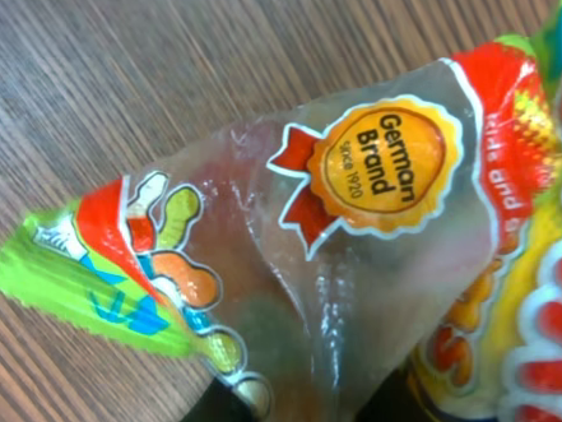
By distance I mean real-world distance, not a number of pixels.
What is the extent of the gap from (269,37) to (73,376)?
0.12m

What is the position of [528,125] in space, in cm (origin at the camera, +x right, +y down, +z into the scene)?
(4.3, -1.5, 6.8)

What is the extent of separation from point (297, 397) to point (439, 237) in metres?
0.04

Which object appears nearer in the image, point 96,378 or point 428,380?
point 428,380

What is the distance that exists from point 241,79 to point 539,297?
3.15 inches

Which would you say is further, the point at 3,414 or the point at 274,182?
the point at 3,414

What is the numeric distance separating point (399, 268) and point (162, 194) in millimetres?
47

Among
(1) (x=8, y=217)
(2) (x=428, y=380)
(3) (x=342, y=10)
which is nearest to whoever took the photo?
(2) (x=428, y=380)

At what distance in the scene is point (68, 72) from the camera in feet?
0.35

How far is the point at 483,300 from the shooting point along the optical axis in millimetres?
67

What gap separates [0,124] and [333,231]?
0.09 m

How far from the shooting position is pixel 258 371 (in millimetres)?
69

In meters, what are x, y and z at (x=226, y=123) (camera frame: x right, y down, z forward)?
(-0.014, -0.022, 0.107)

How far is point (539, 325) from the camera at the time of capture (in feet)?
0.20

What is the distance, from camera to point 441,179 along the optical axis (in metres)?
0.07

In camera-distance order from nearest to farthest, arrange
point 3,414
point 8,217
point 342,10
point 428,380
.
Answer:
point 428,380
point 342,10
point 8,217
point 3,414

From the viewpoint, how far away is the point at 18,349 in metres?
0.13

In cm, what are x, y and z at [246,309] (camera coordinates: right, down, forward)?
(-0.6, 1.7, 7.2)

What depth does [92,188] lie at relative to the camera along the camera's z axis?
4.49 inches

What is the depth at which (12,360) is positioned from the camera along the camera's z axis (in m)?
0.13

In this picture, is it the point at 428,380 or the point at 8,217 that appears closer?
the point at 428,380

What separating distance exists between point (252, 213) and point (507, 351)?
0.05 m

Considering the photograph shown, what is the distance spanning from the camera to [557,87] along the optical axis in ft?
0.22
